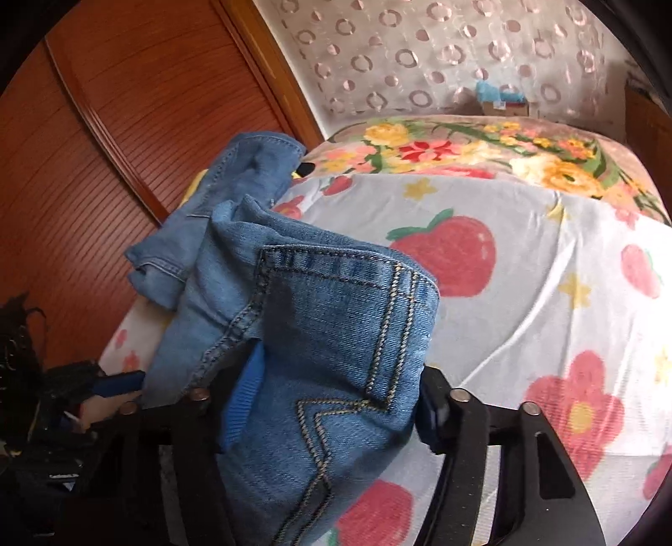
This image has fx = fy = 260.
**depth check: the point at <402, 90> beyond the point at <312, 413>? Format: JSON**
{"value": true}

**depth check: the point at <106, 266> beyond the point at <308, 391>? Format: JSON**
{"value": true}

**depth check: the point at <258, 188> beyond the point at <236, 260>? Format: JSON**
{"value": true}

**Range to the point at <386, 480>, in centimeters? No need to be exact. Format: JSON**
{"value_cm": 9}

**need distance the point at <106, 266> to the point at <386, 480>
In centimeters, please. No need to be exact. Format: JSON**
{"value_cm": 89}

